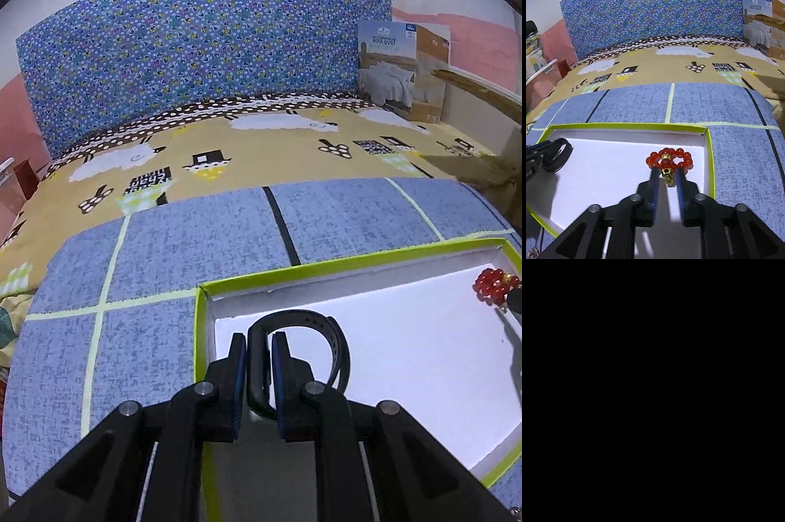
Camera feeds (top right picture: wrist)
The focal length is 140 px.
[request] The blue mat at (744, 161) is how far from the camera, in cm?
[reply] 13.1cm
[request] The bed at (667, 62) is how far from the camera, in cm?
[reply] 57.7cm
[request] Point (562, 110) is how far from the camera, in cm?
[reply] 30.6cm
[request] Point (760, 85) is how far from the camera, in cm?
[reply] 35.2cm
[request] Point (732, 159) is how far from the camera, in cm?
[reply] 13.6cm
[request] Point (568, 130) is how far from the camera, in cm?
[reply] 20.2cm
